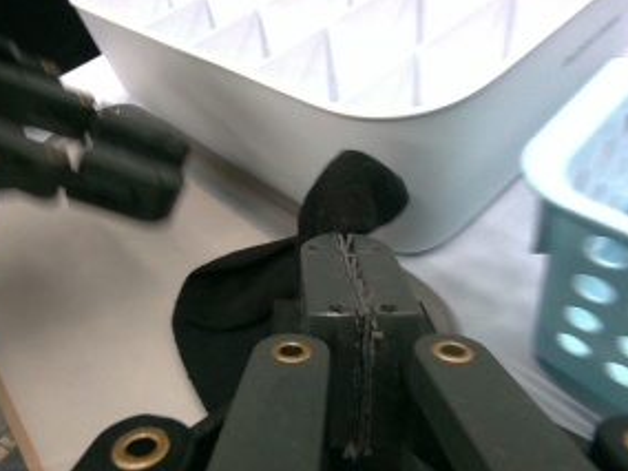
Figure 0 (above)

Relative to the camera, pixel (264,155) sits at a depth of 0.234 m.
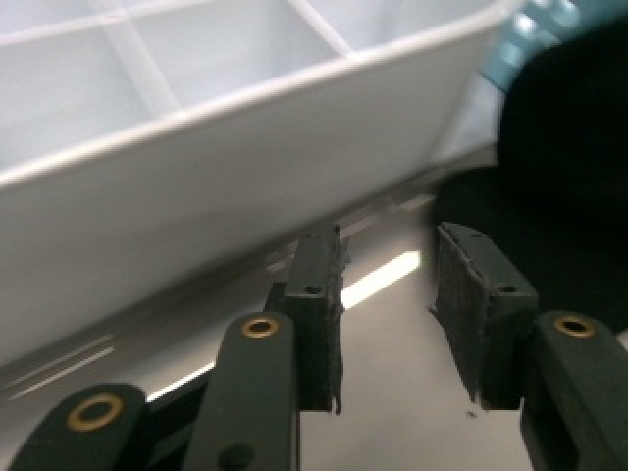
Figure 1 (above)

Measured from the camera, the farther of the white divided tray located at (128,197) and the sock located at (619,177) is the sock.
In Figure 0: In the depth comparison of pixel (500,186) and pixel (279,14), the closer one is pixel (500,186).
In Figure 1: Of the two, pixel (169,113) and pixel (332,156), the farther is pixel (169,113).
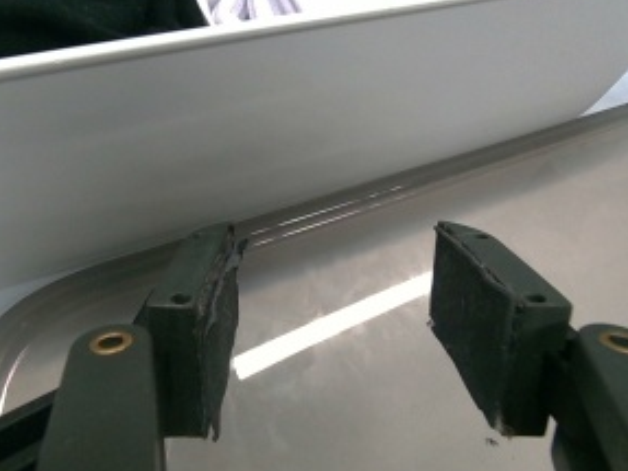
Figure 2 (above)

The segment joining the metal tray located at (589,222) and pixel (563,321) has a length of 0.137 m.
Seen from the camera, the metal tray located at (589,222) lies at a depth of 0.183 m.
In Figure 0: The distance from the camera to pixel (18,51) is 0.200 m.
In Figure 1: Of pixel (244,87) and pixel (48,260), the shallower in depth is pixel (48,260).
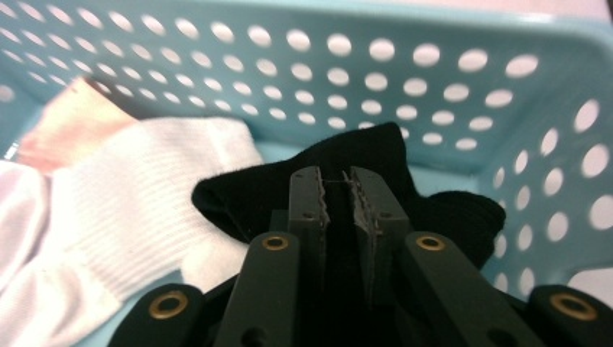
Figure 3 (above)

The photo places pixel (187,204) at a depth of 0.128 m.
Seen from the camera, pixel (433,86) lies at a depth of 0.116 m.
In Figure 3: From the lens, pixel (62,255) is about 0.145 m away.
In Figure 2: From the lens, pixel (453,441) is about 0.129 m away.
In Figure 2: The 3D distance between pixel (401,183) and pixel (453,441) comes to 0.086 m.
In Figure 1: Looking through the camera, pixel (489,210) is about 0.174 m away.
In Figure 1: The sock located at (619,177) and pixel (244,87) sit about 0.159 m from each other.
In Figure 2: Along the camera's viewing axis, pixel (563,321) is 0.065 m out.
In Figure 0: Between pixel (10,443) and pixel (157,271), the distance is 0.093 m.
